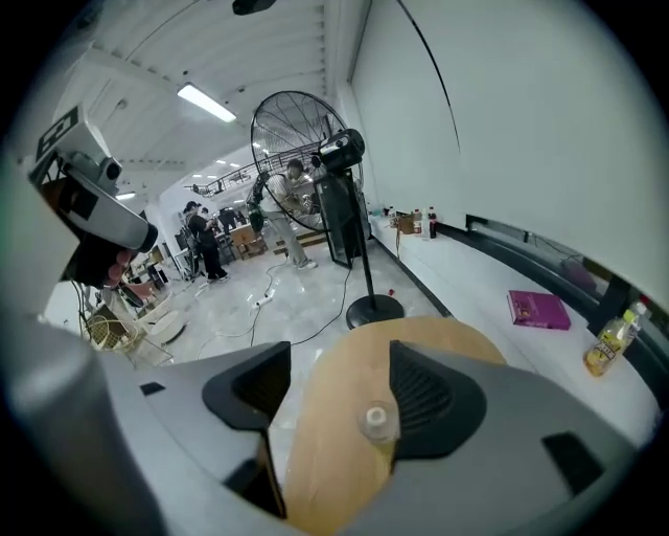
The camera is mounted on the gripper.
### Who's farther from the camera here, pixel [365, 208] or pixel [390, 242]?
pixel [365, 208]

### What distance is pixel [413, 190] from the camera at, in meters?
1.27 m

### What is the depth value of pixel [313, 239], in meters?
3.28 m

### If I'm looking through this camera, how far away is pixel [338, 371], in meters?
0.37 m

